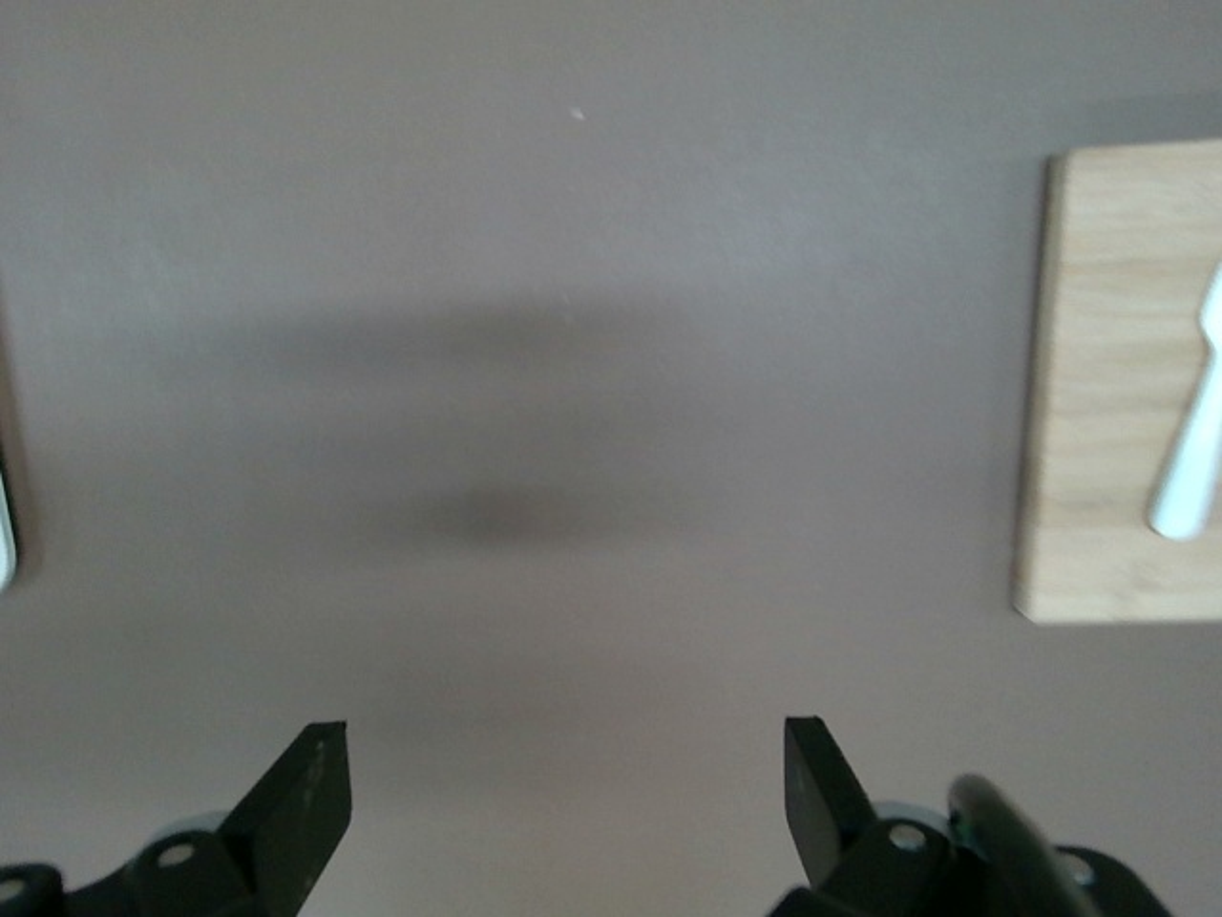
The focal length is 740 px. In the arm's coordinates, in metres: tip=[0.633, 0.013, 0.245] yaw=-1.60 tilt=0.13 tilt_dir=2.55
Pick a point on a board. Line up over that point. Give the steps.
Board: at (1117, 383)
Spot straight below the gripper: (621, 471)
Gap right in the image ≈ 0.247 m
Gap up in the image ≈ 0.047 m
Image right, in the arm's axes = (cos(yaw), sin(yaw)) = (cos(-1.60), sin(-1.60)) = (-0.029, -1.000)
Image up, in the arm's axes = (-sin(yaw), cos(yaw)) = (1.000, -0.029)
Move = gap right × image right + gap up × image up = 0.247 × (-0.029, -1.000) + 0.047 × (1.000, -0.029) = (0.040, -0.248) m
New position = tip + move = (0.633, 0.013) + (0.040, -0.248) = (0.673, -0.235) m
Distance to move = √(0.040² + (-0.248)²) = 0.251 m
Lined up before moving (within 0.02 m)? 0.251 ≥ 0.02, so no
